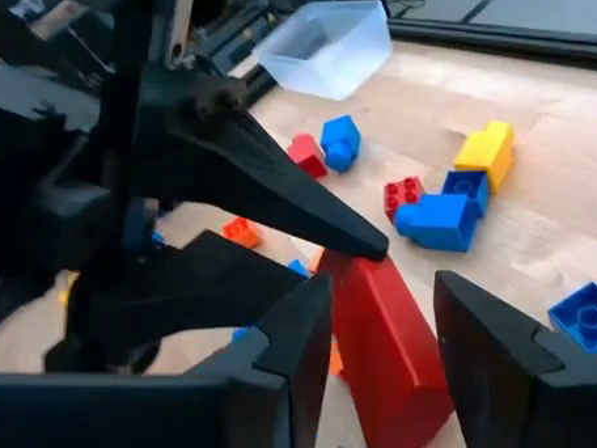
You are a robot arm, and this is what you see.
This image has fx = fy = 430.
Input: When packing items in order from the camera's right side to its left side, would the gripper be packed before the blue cube near 589,316?
Output: no
Input: Someone who gets it wrong says the red block near 304,151 is on which side of the gripper in the camera view, left or right?
Output: right
Input: In the camera image, which one lacks the other on its right side: the blue cube near 589,316 or the red block near 304,151?
Output: the blue cube
